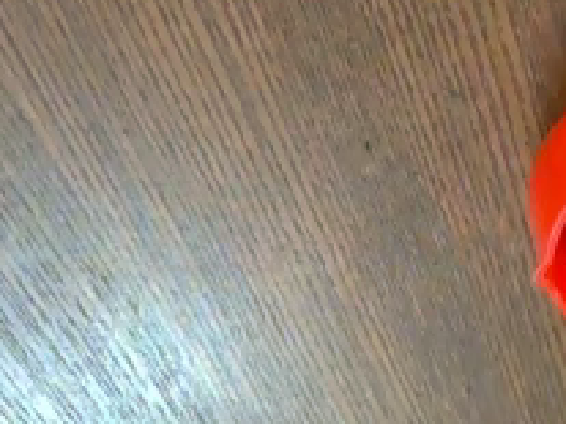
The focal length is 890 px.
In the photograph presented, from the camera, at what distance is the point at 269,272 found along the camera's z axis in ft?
0.66

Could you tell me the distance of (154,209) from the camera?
0.19m

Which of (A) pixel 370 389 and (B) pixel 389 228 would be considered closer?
(B) pixel 389 228

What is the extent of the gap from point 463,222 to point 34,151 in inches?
3.58

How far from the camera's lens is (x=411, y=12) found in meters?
0.17

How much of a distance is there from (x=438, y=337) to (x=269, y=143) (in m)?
0.07

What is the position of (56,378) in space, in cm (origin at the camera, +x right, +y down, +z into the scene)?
(-5.2, 3.8, 21.5)

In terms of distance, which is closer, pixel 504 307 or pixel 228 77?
pixel 228 77

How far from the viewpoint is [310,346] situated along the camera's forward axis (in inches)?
8.28

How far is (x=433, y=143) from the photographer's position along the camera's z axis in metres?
0.18

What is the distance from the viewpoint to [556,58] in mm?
173

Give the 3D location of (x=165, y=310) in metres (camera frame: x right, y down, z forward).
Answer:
(-0.026, 0.022, 0.205)

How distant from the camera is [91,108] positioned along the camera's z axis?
0.18 metres

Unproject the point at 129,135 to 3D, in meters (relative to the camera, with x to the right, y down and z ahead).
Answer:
(-0.030, -0.016, 0.182)

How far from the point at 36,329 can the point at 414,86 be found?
0.330 feet

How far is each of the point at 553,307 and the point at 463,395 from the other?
0.106 feet

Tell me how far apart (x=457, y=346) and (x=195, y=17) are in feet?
0.33

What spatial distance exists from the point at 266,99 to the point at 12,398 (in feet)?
0.32

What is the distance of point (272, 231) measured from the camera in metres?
0.19

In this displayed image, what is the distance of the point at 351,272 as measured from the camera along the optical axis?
0.655 ft
